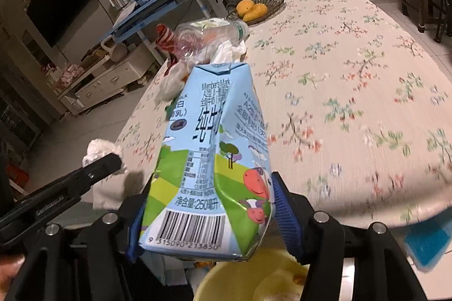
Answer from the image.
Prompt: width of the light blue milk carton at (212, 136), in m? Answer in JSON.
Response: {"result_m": 0.059}

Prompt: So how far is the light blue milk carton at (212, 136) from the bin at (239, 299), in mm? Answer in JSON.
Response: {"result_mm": 456}

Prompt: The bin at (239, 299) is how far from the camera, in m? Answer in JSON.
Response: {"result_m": 0.347}

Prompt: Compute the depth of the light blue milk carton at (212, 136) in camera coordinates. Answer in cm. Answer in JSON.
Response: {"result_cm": 10.5}

